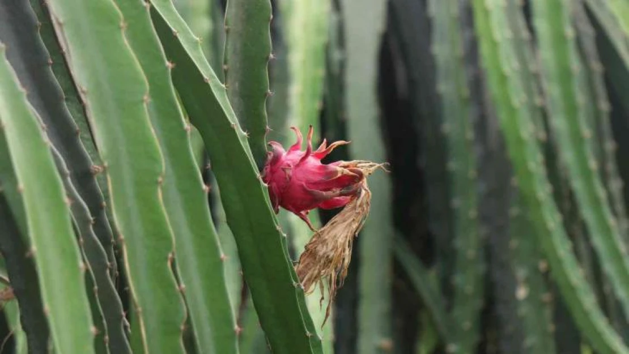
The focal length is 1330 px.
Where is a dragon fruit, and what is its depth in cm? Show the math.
Position in the image: (321, 192)
Edges: (309, 128), (324, 323)
Apparent span = sqrt((324 - 309)^2 + (323 - 128)^2) = 196 px
Real span ≈ 20.0 cm
Depth = focal length * real span / apparent span = 1330 * 20.0 / 196 = 135.7 cm
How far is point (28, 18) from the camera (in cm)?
128.7
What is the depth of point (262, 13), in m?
1.413
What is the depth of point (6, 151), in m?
1.140
